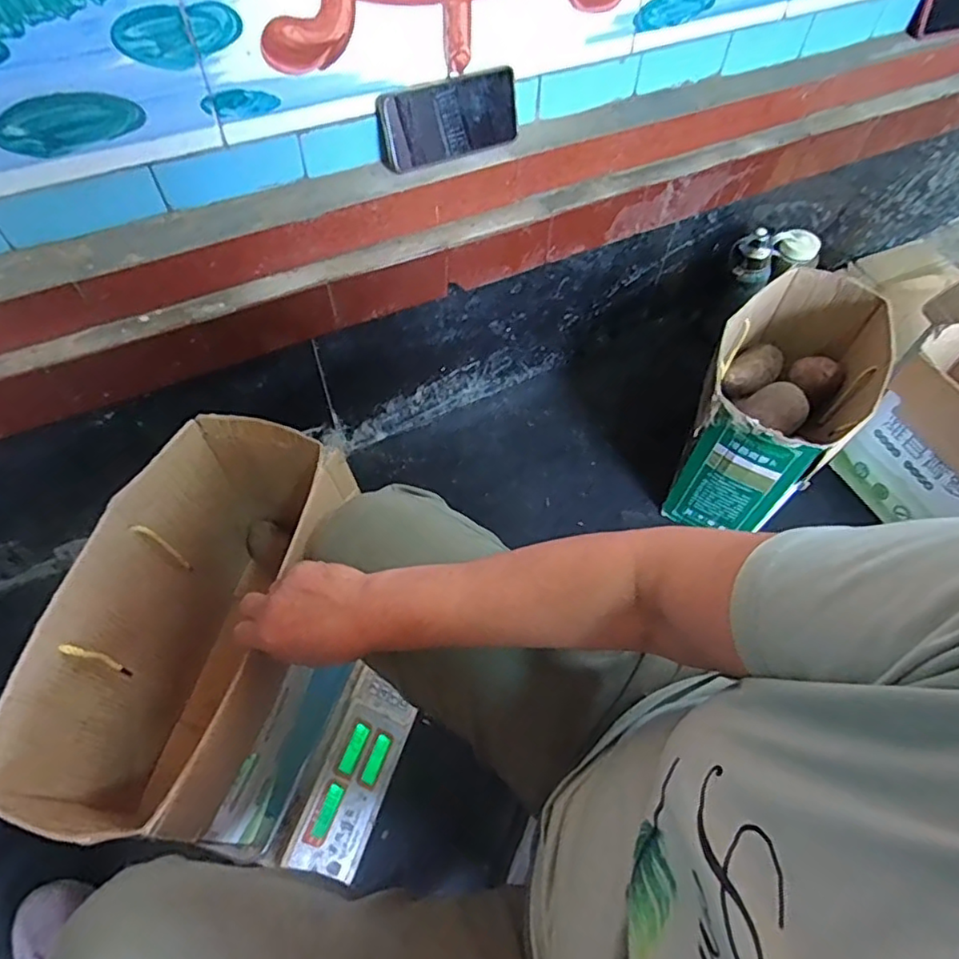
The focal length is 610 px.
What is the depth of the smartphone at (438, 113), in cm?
69.0
